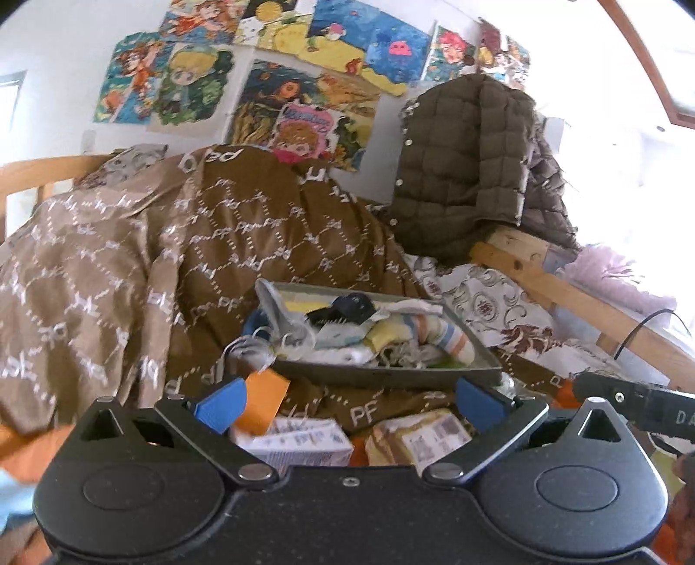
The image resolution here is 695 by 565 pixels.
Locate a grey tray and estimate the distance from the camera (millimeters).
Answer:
(382, 372), 397 millimeters

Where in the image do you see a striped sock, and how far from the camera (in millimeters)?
[451,337], 459 millimeters

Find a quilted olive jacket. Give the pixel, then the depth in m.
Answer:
[464,160], 0.856 m

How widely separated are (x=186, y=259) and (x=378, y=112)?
1.015m

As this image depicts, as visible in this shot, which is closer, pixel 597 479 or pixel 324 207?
pixel 597 479

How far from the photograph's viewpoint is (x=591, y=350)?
497mm

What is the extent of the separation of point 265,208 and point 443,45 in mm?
1160

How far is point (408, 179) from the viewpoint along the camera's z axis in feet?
3.176

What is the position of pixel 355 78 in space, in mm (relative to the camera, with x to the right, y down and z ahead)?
(15, -853, 1044)

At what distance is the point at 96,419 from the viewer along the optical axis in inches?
2.66

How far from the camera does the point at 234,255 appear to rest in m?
0.533

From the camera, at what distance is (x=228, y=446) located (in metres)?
0.067

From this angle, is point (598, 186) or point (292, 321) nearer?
point (292, 321)

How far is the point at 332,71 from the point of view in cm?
101.0

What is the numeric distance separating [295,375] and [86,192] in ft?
1.657

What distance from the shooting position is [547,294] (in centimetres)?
65.1

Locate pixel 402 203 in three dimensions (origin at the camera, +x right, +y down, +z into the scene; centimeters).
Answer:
(16.1, -30.5, 98.1)

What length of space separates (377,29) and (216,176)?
0.954m

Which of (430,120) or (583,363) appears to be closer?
(583,363)

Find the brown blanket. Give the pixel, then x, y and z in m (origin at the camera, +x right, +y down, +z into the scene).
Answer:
(195, 243), at (-0.261, -0.096, 0.497)

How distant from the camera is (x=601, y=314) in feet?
1.700
